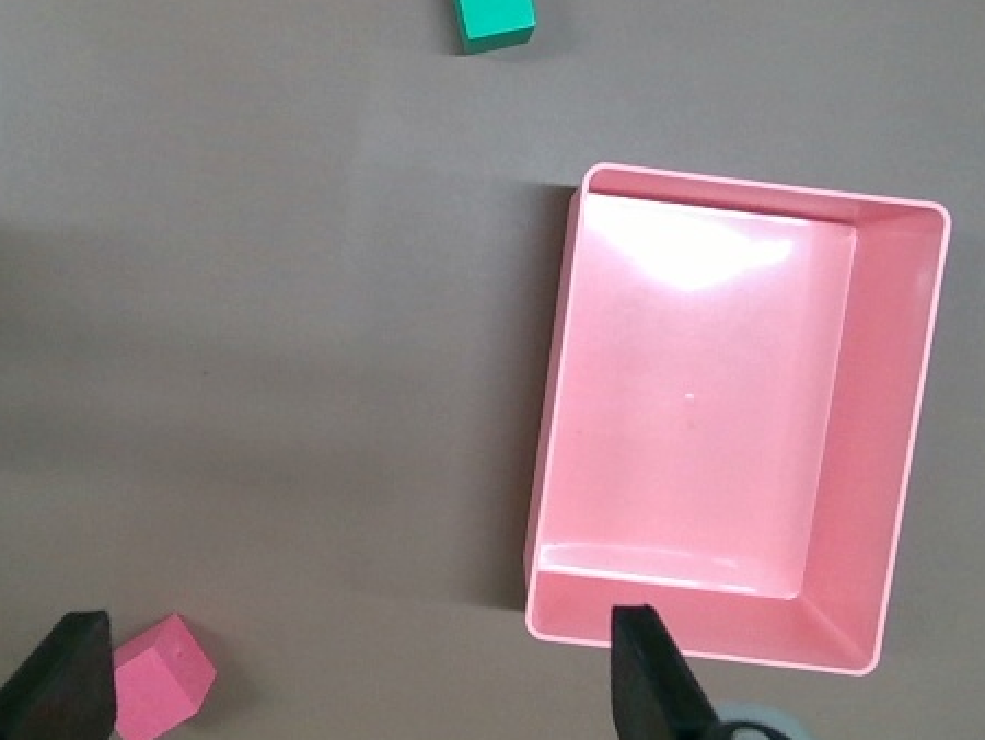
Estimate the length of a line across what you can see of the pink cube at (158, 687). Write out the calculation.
True size: about 7.2 cm
Edges: (128, 641), (181, 722)
Size in pixels = sqrt((181 - 128)^2 + (722 - 641)^2) = 97 px
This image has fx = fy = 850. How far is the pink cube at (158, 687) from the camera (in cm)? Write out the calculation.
Depth = focal length * true size / size in pixels = 850 * 7.2 / 97 = 63.1 cm
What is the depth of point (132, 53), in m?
0.644
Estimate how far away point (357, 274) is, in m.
0.655
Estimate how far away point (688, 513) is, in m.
0.665
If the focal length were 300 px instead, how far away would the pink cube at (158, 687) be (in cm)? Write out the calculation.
Depth = focal length * true size / size in pixels = 300 * 7.2 / 97 = 22.3 cm
